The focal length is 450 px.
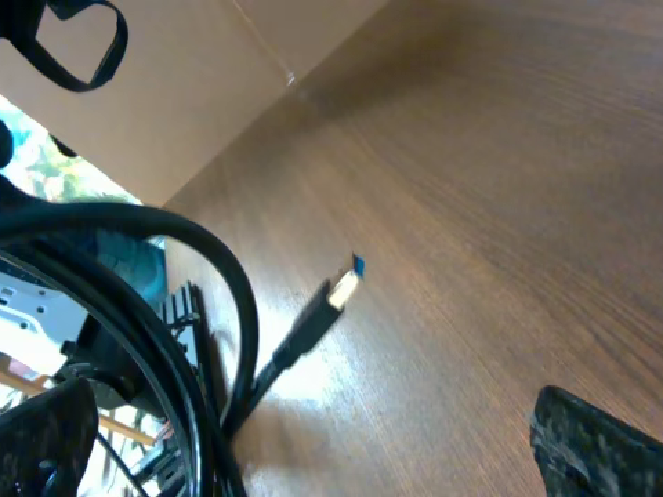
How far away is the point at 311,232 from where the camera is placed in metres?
0.591

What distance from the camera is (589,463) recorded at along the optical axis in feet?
0.254

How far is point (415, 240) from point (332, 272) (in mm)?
105

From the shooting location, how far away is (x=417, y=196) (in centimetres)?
51.3

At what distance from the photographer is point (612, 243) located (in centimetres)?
35.3

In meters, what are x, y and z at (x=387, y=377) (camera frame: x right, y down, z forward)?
(0.049, 0.114, 0.398)

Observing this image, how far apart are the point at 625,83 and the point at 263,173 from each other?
0.526 meters

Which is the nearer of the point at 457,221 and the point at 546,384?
the point at 546,384

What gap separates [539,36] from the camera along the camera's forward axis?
0.558 m

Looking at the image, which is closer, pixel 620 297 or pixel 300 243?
pixel 620 297

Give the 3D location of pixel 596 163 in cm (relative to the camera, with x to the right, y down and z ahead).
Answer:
(23.6, -7.6, 40.5)

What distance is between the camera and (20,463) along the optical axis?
70 millimetres

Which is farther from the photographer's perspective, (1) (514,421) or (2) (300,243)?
(2) (300,243)

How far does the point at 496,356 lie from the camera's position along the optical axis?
1.159 ft

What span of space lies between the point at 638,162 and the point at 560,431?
382mm

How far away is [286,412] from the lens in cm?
44.0

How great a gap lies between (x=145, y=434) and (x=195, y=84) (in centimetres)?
65.1

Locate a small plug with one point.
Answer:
(343, 289)
